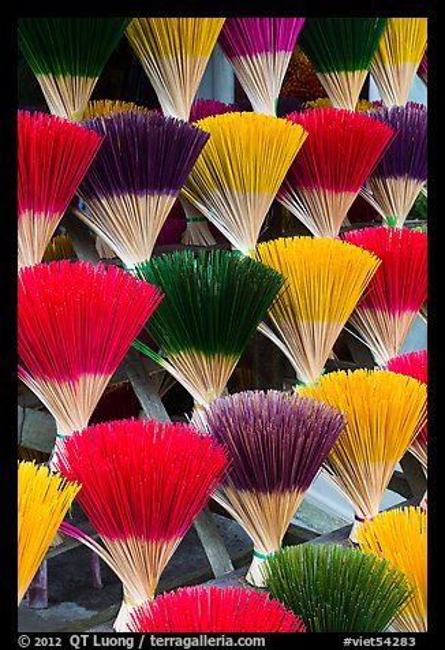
length the purple incense bundle at pixel column 268, row 459 please
A rough figure will do.
Answer:
0.4 m
Camera-to-fan-shaped incense bundle at pixel column 139, row 495 range? A rough figure will do.
Answer:
2.3 m
Is the green incense bundle at pixel column 205, row 314 small enough across to fit a 0.7 m opening? True or false?
Answer:
true
Does the width of the purple incense bundle at pixel column 268, row 459 exceed 0.1 m? True or false?
Answer:
true
Can you tell whether the fan-shaped incense bundle at pixel column 139, row 495 is broader than 0.1 m? True or false?
Answer:
true
